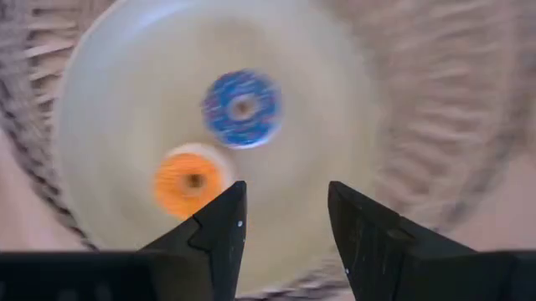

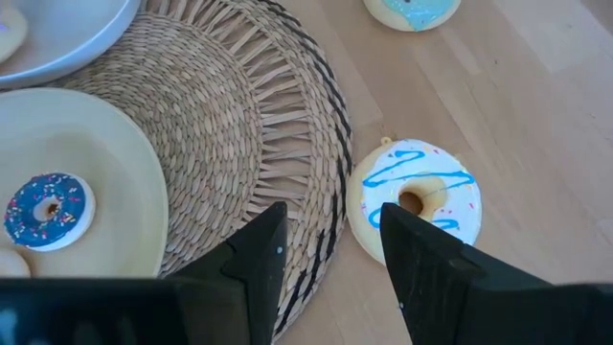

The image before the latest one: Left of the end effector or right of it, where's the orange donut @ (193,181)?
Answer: Looks like left.
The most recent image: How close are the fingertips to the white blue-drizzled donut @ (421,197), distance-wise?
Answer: My estimate: 10.7 cm.
